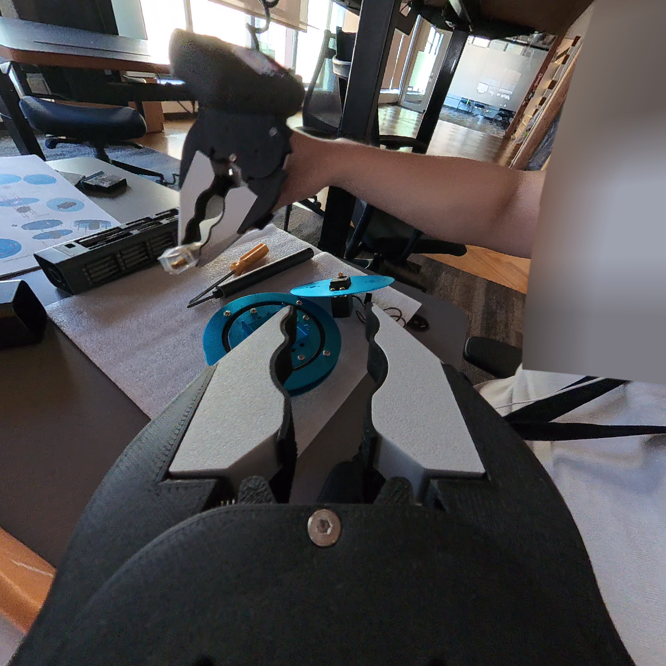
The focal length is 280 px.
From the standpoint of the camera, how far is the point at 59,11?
4.752 ft

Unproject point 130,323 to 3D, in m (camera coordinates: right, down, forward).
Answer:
(-0.196, -0.009, 0.271)

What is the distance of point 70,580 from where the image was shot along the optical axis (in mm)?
47

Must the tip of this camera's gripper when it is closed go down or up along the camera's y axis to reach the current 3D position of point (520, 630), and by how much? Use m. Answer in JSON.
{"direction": "down", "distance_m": 0.056}

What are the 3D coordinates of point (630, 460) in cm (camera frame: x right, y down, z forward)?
(19.8, 8.5, 18.6)

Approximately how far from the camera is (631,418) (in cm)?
19.7

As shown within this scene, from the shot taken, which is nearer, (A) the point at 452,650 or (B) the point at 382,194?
(A) the point at 452,650

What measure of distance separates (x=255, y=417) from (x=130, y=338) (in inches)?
9.83

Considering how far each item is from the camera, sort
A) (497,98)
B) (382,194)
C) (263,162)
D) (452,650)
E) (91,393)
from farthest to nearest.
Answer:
(497,98)
(382,194)
(263,162)
(91,393)
(452,650)

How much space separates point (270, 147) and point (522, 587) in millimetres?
295

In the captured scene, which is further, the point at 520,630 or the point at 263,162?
the point at 263,162

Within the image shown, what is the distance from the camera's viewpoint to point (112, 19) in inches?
90.15

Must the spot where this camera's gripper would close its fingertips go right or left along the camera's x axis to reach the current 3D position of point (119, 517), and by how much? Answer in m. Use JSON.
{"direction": "left", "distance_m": 0.042}

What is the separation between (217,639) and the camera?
39 millimetres

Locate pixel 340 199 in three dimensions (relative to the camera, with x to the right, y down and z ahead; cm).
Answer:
(2.2, -36.7, 77.1)

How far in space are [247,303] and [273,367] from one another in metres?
0.196

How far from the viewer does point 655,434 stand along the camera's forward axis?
0.595 ft

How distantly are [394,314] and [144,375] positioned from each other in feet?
0.897

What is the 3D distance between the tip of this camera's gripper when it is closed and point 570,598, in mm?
128

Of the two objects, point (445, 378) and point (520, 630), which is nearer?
point (520, 630)

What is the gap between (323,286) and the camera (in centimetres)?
32.4

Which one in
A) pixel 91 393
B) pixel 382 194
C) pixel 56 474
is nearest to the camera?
pixel 56 474

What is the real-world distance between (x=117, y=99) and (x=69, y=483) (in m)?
1.572

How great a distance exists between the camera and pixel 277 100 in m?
0.213

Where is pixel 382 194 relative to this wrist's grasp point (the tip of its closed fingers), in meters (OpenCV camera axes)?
(0.060, -0.150, 0.178)

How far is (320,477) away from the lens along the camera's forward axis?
0.208m

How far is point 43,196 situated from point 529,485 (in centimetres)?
60.1
